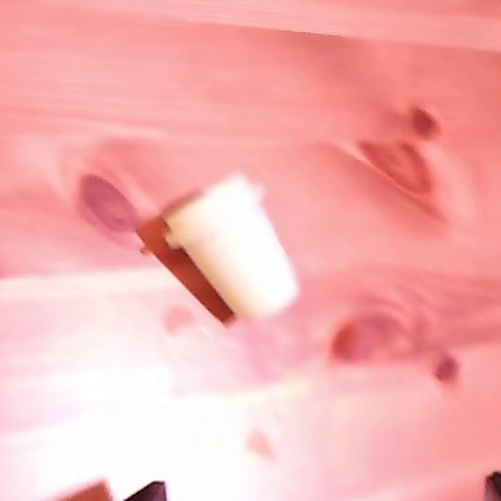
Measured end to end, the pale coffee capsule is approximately 4.5 cm.
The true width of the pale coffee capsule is 2.9 cm.
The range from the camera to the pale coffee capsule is 23.3 cm.
